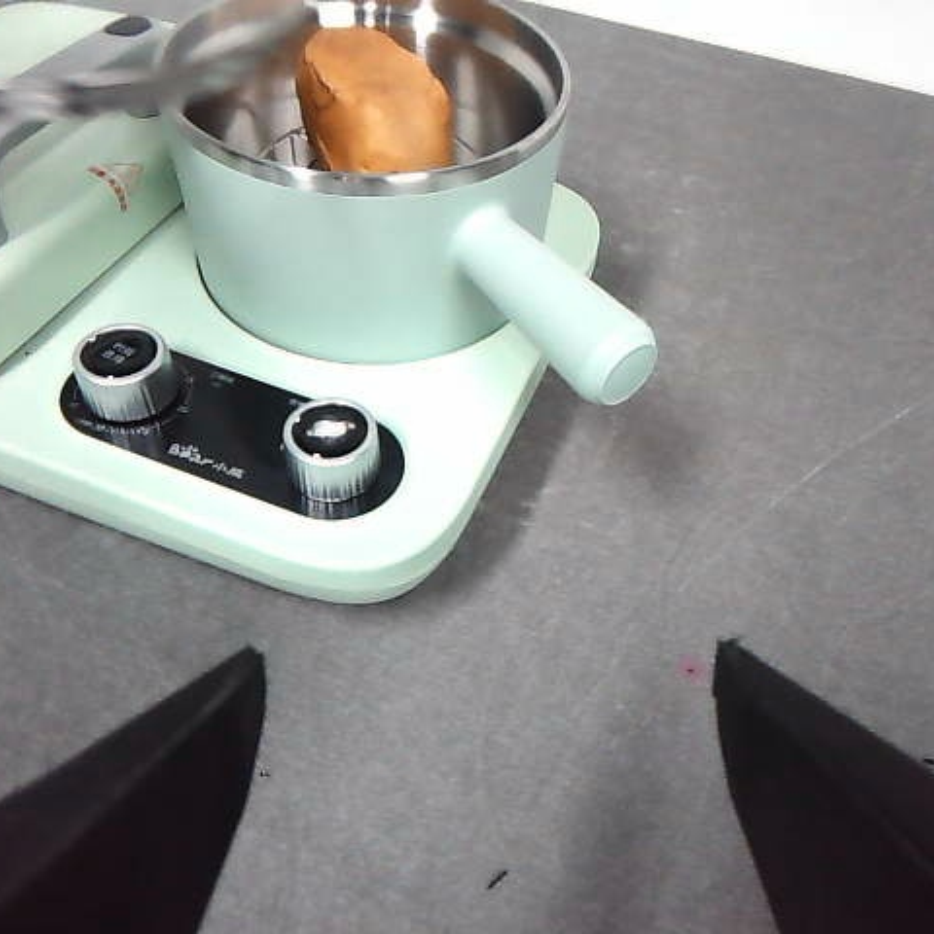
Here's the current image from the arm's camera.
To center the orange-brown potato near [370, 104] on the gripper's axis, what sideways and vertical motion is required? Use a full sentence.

To line the gripper up with the orange-brown potato near [370, 104] in its own frame, it should move 0.045 meters to the left and 0.079 meters up.

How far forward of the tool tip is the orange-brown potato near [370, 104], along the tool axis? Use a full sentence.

The axial distance from the jaws to the orange-brown potato near [370, 104] is 0.260 meters.

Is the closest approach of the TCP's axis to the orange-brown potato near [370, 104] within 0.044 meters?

No.

